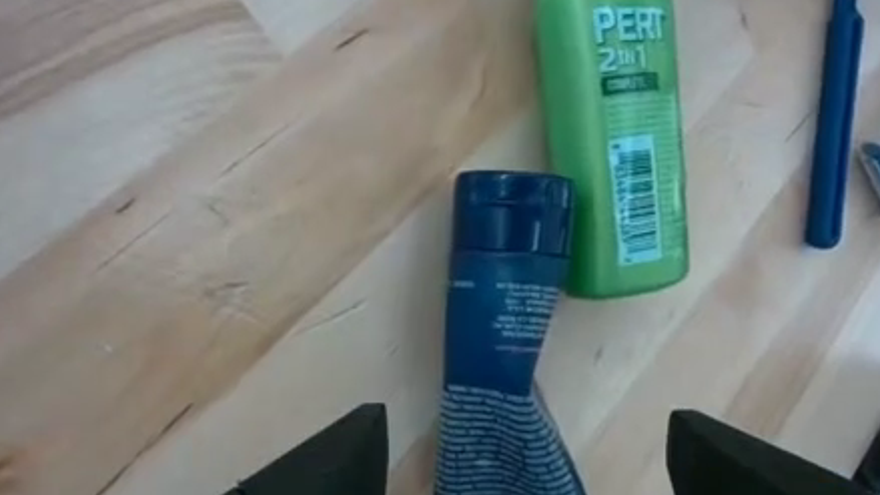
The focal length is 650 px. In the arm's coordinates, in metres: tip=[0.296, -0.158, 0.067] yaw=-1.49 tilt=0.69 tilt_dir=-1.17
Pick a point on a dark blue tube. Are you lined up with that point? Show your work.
Dark blue tube: at (506, 421)
Where the gripper would land if lowered vertically: (364, 374)
Error right in the picture ≈ 0.020 m
Error up in the picture ≈ -0.009 m
Picture right, in the arm's axes = (cos(yaw), sin(yaw)) = (cos(-1.49), sin(-1.49)) = (0.081, -0.997)
Picture up, in the arm's axes = (-sin(yaw), cos(yaw)) = (0.997, 0.081)
Move = error right * picture right + error up * picture up = 0.020 * (0.081, -0.997) + (-0.009) * (0.997, 0.081) = (-0.007, -0.021) m
Target = tip + move = (0.296, -0.158) + (-0.007, -0.021) = (0.289, -0.179) m
Distance to move = sqrt((-0.007)^2 + (-0.021)^2) = 0.022 m
Lined up (within 0.02 m)? 0.022 >= 0.02, so no
